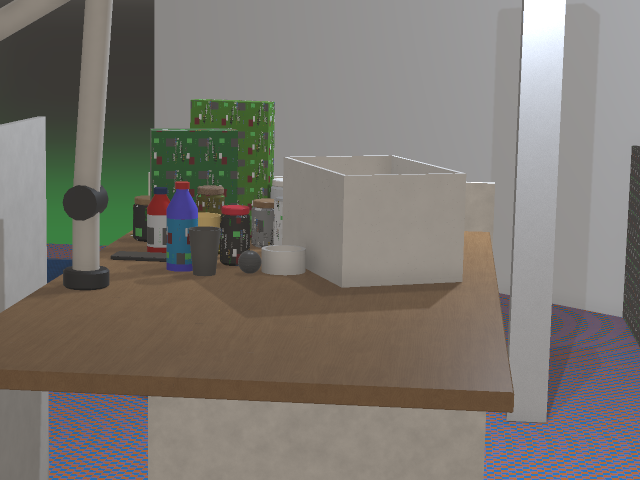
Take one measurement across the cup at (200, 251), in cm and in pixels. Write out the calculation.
True size ≈ 5.2 cm
Edges: (191, 251), (217, 251)
Size in pixels = 217 - 191 = 26 px
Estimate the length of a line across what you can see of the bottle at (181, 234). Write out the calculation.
True size ≈ 18.5 cm
Edges: (181, 181), (181, 271)
Size in pixels = 271 - 181 = 90 px
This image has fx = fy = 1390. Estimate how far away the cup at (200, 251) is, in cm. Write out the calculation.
Distance = focal length · true size / size in pixels = 1390 · 5.2 / 26 = 278.0 cm
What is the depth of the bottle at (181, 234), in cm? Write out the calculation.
Distance = focal length · true size / size in pixels = 1390 · 18.5 / 90 = 285.7 cm
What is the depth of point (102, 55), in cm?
259.2
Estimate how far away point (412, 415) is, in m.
3.65
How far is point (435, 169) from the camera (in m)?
2.90
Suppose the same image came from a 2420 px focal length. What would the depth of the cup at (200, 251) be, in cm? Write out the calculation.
Distance = focal length · true size / size in pixels = 2420 · 5.2 / 26 = 484.0 cm
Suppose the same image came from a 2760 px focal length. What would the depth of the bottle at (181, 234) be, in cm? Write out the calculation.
Distance = focal length · true size / size in pixels = 2760 · 18.5 / 90 = 567.3 cm
